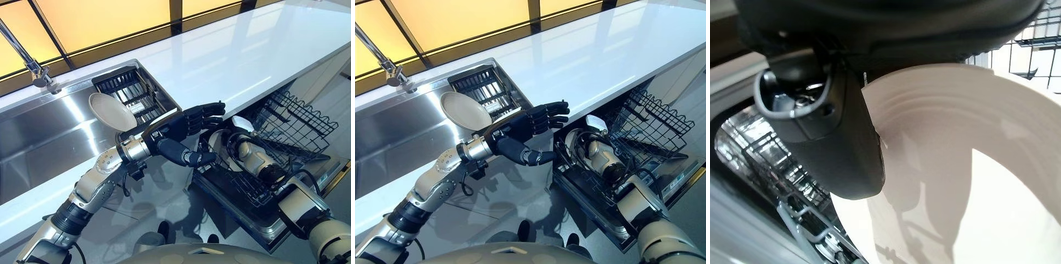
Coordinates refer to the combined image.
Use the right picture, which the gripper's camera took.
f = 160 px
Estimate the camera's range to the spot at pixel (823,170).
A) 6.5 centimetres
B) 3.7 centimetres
A
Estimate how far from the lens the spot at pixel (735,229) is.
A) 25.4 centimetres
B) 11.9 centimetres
B
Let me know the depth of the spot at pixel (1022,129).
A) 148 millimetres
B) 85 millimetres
B
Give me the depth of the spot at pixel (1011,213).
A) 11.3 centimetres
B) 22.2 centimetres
A
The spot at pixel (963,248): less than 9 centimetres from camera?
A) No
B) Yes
A
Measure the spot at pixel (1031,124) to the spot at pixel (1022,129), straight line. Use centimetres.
0.5 centimetres
